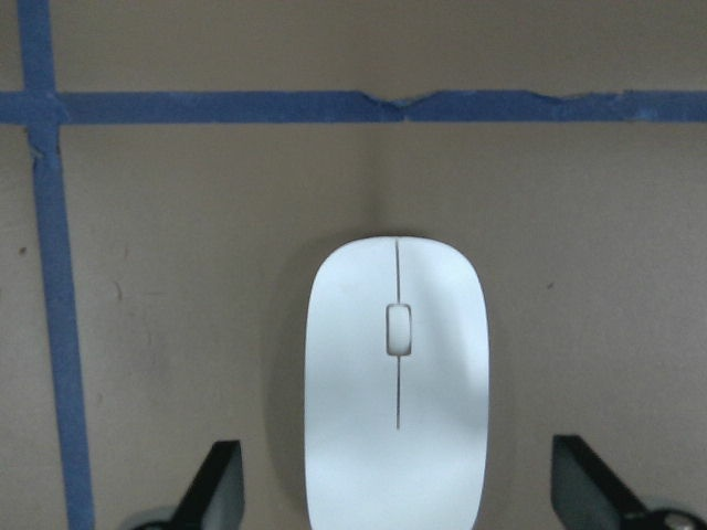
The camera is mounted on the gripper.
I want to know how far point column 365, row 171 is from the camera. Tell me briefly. In this image, the depth of point column 365, row 171 is roughly 17.2 centimeters.
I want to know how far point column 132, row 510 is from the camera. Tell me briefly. In this image, the depth of point column 132, row 510 is roughly 19.0 centimeters.
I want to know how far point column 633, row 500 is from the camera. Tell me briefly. In this image, the depth of point column 633, row 500 is roughly 11.1 centimeters.
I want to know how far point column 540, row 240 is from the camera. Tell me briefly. In this image, the depth of point column 540, row 240 is roughly 17.7 centimeters.
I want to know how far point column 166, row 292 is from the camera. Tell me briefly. In this image, the depth of point column 166, row 292 is roughly 17.7 centimeters.
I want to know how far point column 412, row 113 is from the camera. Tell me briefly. In this image, the depth of point column 412, row 113 is roughly 16.9 centimeters.
